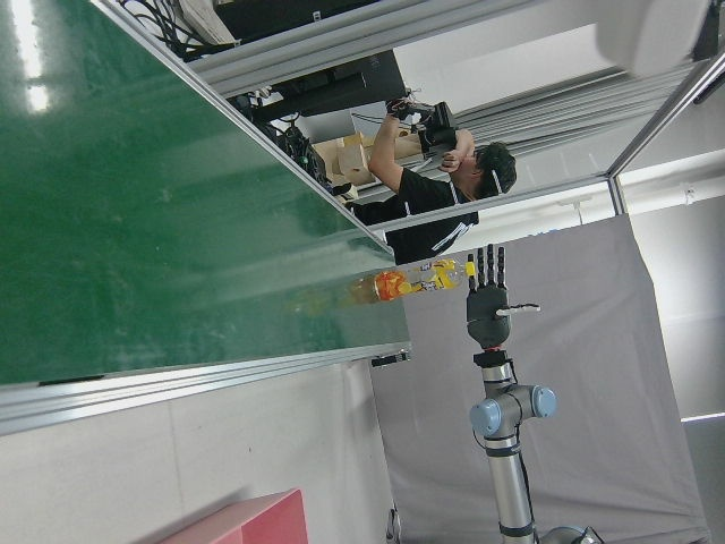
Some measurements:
Question: Guess how far the spot at (141,499) is from the lens.
Answer: Roughly 59.7 centimetres.

Question: What's the as-the-crow-flies distance from the spot at (642,364) to the spot at (91,424)?
Answer: Roughly 155.1 centimetres.

Question: Given 30 centimetres, is the spot at (91,424) nearer the camera than that?
Answer: No.

Question: Checking: how far is the spot at (265,441) from my camera right now?
Answer: Roughly 92.2 centimetres.

Question: Can you tell how far the spot at (642,364) is from the camera?
Answer: Roughly 159.6 centimetres.

Question: does the spot at (352,428) sit further than 70 centimetres away from the lens
Answer: Yes.

